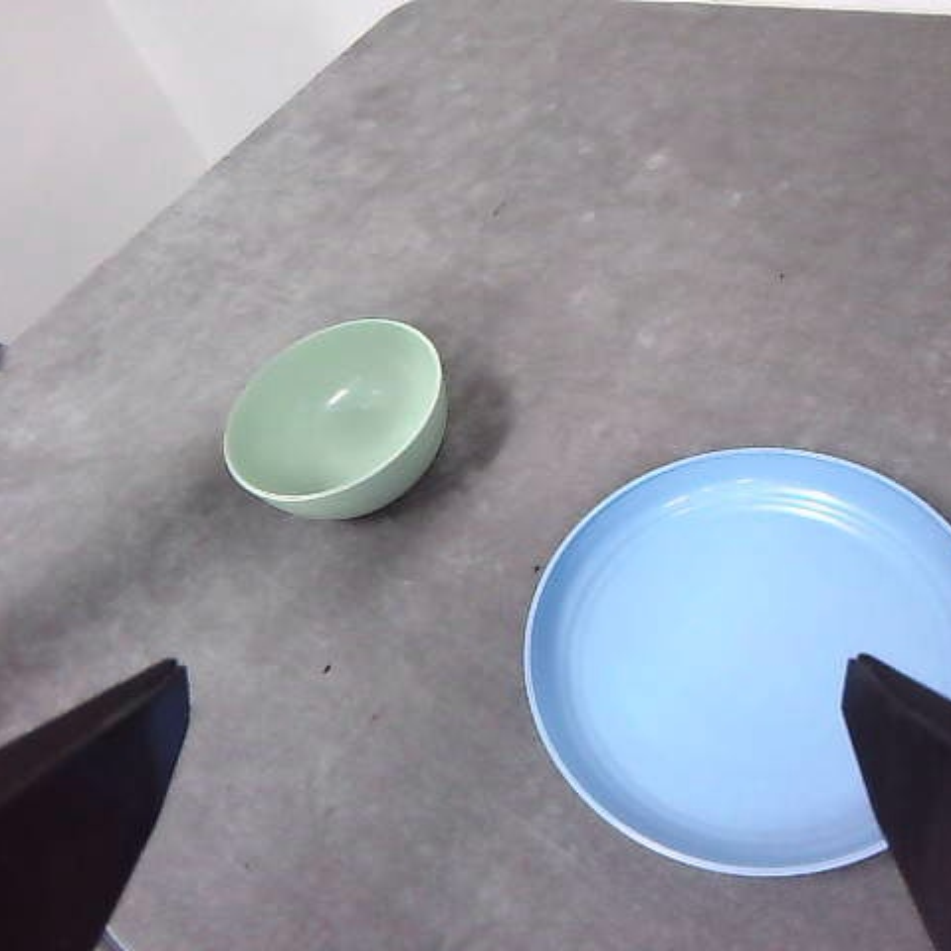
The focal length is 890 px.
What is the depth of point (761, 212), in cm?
59.9
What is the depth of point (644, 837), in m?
0.361
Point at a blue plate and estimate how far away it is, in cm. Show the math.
Position in the image: (767, 652)
Edge pixels: (611, 823), (904, 490)
Apparent span = √((904 - 611)² + (823 - 490)²) = 444 px
Physical span ≈ 20.1 cm
Distance = focal length × physical span / apparent span = 890 × 20.1 / 444 = 40.3 cm
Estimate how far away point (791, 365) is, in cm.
51.1
